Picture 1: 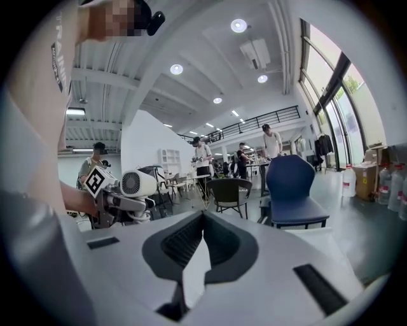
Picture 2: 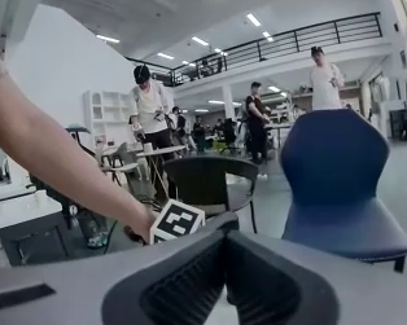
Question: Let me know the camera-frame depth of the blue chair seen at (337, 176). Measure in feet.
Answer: 2.3

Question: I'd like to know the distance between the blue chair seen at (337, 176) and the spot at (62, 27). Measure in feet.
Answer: 15.8

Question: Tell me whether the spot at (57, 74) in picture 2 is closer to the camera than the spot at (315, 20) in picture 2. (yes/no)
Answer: Yes.

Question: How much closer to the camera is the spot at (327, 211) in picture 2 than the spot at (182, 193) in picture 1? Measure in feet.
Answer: 9.8

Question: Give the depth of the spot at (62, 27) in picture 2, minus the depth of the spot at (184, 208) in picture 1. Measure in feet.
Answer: 2.8

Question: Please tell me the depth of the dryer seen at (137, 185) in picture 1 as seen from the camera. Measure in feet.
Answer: 0.7

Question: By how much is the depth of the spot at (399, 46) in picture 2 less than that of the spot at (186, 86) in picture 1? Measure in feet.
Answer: 6.8

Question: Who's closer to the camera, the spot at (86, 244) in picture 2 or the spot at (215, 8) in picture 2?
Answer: spot at (86, 244) in picture 2

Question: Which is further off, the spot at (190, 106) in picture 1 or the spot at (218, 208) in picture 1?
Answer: spot at (190, 106) in picture 1

